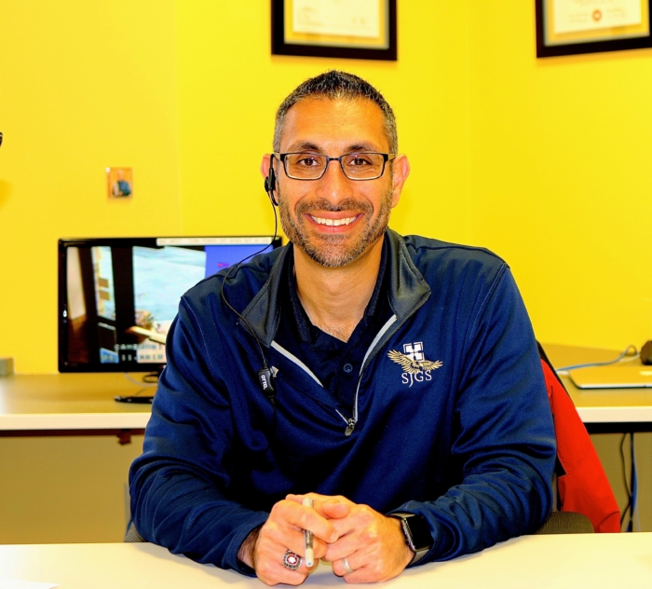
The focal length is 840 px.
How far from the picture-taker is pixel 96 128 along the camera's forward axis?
278 cm

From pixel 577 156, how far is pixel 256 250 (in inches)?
47.1

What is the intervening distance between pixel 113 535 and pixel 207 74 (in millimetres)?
1554

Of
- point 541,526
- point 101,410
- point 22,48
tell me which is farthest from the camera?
point 22,48

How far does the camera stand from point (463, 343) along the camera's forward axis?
147 centimetres

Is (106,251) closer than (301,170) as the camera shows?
No

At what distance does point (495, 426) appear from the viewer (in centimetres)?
137

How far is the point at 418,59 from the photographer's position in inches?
120

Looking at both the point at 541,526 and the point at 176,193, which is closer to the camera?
the point at 541,526

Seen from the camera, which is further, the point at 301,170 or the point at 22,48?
the point at 22,48

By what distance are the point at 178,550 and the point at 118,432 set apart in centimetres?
115

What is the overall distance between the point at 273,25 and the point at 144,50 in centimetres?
44

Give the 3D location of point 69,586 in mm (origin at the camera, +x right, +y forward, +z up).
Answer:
(-321, 1058, -366)

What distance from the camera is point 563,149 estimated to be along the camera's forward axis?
2877 millimetres

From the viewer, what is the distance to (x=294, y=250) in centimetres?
163

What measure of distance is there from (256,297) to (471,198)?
1.77 metres

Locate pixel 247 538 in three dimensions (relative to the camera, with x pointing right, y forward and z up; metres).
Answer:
(-0.11, 1.14, -0.33)

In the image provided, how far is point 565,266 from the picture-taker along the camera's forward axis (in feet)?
9.44

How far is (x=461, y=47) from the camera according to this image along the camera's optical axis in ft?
10.2

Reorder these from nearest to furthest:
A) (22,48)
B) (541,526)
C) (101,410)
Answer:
(541,526)
(101,410)
(22,48)

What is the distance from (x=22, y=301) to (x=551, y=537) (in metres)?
2.10

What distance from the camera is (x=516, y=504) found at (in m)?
1.25

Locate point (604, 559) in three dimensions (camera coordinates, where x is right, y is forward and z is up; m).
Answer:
(0.36, 1.10, -0.35)
